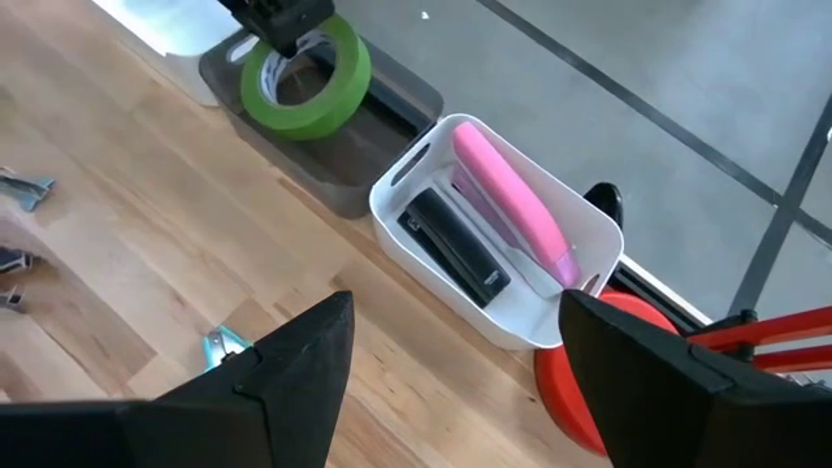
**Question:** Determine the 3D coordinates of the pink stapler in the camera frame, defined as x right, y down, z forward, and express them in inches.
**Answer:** (2.3, -1.8, 14.7)

